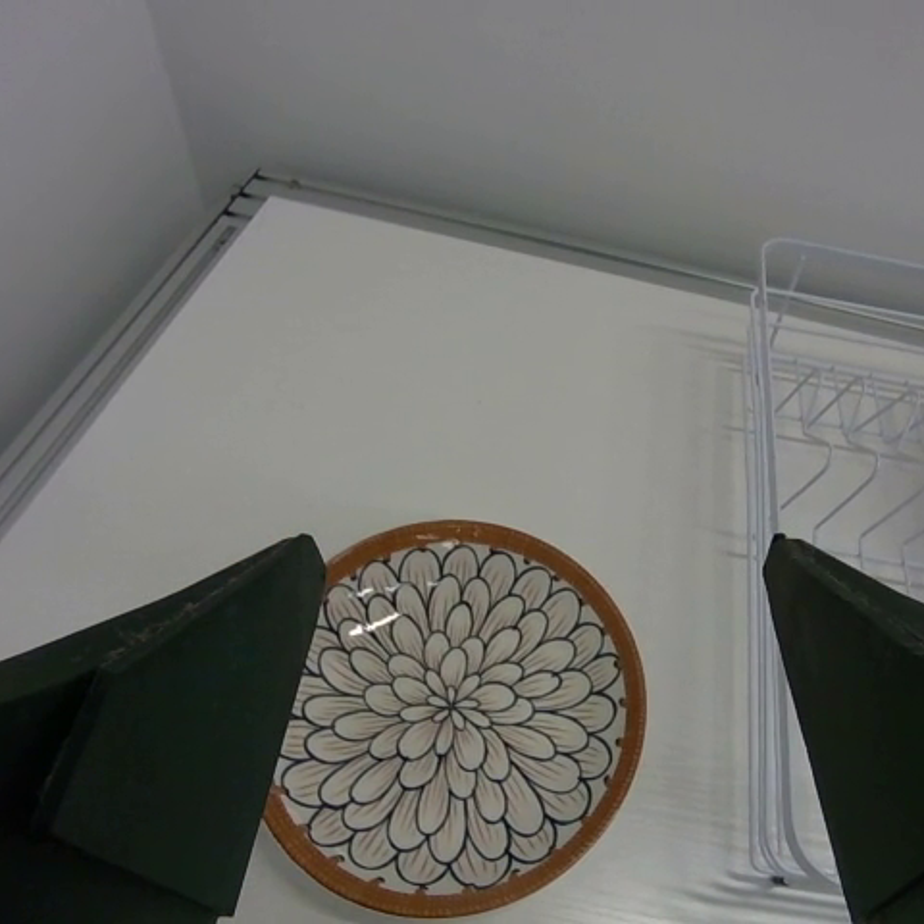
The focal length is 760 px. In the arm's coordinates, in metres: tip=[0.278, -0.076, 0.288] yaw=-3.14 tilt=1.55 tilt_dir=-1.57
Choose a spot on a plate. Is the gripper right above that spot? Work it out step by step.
Plate: at (451, 703)
Going straight down, the gripper lands at: (463, 858)
Gap right in the picture ≈ -0.013 m
Gap up in the picture ≈ 0.078 m
Picture right, in the arm's axes = (cos(yaw), sin(yaw)) = (cos(-3.14), sin(-3.14)) = (-1.000, -0.002)
Picture up, in the arm's axes = (-sin(yaw), cos(yaw)) = (0.002, -1.000)
Move = gap right * picture right + gap up * picture up = -0.013 * (-1.000, -0.002) + 0.078 * (0.002, -1.000) = (0.013, -0.078) m
Goal = tip + move = (0.278, -0.076) + (0.013, -0.078) = (0.291, -0.154) m
Distance to move = sqrt(0.013^2 + (-0.078)^2) = 0.079 m
Lined up (within 0.02 m)? 0.079 >= 0.02, so no
